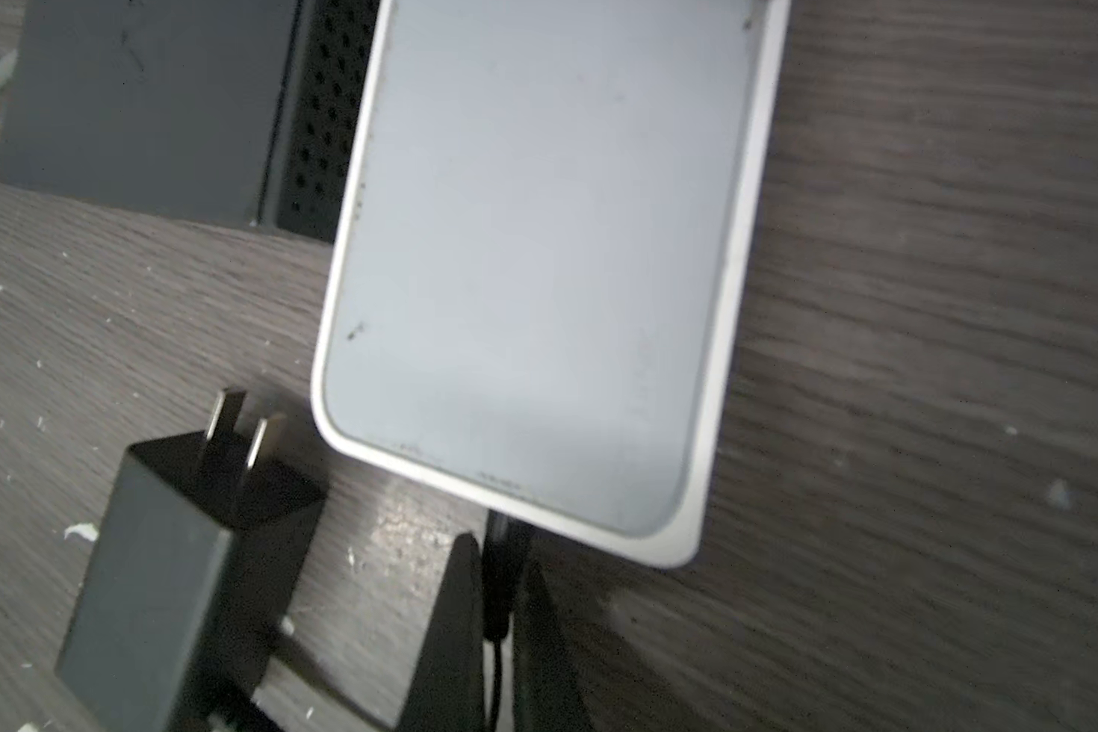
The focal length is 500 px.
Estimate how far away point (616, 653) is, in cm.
9.0
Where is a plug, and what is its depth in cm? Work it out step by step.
Position in the image: (212, 512)
Opposite edges: (92, 551), (293, 585)
Size in pixels = sqrt((293 - 92)^2 + (585 - 551)^2) = 204 px
Actual size ≈ 4.2 cm
Depth = focal length * actual size / size in pixels = 500 * 4.2 / 204 = 10.3 cm
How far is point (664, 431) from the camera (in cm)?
7.0
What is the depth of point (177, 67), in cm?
11.0
